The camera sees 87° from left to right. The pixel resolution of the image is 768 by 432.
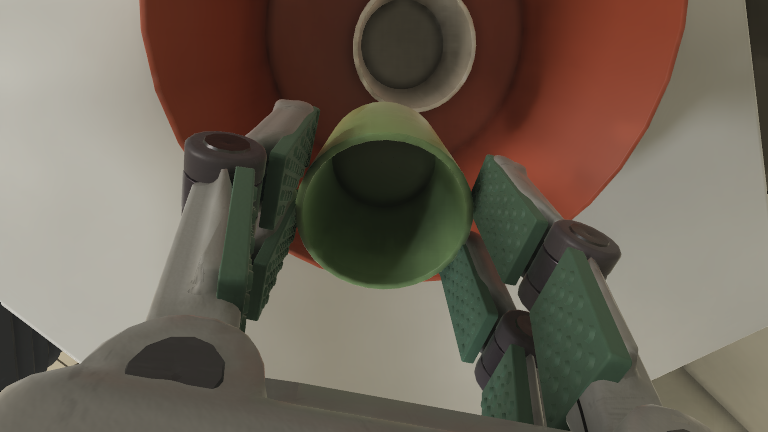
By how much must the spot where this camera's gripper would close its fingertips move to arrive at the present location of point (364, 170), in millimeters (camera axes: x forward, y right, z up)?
(56, -9, 22)

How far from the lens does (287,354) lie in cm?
35.8

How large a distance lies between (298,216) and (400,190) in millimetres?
68

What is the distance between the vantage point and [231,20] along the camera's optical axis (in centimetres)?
20.7

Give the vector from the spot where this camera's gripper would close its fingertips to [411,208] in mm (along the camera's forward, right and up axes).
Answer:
(57, 12, 5)

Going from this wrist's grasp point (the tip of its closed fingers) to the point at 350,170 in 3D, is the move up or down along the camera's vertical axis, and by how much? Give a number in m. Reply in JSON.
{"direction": "up", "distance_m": 0.022}

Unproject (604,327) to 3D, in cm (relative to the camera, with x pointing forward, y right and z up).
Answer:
(6.4, 3.5, -1.8)

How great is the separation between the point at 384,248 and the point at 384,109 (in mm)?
56

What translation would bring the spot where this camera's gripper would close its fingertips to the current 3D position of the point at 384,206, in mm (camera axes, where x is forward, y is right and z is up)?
(64, 0, 6)

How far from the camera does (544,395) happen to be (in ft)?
0.242

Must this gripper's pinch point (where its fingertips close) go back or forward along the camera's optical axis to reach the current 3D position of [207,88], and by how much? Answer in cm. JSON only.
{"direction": "forward", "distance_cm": 6.4}

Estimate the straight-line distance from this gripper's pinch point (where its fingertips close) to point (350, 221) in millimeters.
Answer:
48

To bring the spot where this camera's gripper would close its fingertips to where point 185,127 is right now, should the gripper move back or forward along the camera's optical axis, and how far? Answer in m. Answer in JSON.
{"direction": "forward", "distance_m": 0.047}

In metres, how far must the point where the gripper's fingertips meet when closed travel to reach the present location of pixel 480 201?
0.032

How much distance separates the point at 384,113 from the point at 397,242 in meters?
0.053

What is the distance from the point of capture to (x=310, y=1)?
0.790 feet

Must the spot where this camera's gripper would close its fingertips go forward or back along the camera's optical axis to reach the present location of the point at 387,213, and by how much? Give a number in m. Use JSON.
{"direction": "forward", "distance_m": 0.060}

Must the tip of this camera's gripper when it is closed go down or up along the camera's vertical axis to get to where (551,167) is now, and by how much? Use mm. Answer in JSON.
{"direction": "up", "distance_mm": 29}

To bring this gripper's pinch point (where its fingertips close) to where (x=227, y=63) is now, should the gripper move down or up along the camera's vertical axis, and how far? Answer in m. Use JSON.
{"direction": "up", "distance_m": 0.080}

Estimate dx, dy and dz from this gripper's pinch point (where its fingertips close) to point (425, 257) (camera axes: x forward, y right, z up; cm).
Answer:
(2.4, 1.5, -1.5)
